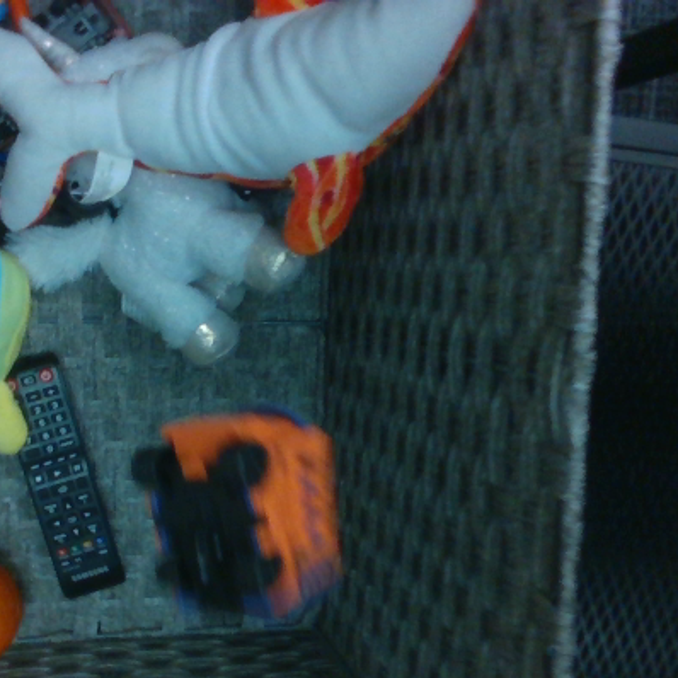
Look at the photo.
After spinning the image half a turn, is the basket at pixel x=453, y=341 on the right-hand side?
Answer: no
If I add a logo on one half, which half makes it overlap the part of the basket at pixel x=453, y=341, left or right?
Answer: right
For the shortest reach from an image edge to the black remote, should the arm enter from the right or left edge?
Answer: left
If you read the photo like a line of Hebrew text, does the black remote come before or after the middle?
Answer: after
